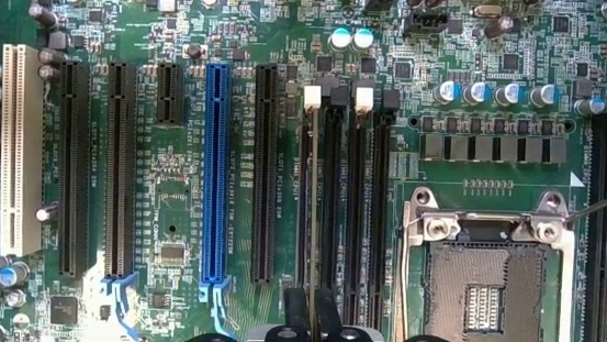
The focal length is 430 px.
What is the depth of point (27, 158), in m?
0.176
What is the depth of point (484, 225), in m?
0.184
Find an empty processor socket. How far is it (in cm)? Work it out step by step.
Pixel: (486, 287)
Edges: (428, 302), (540, 308)
Size in pixels = sqrt((540 - 428)^2 + (308 - 302)^2) = 112 px
True size: about 4.8 cm
Distance = focal length * true size / size in pixels = 430 * 4.8 / 112 = 18.4 cm
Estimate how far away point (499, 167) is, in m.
0.184
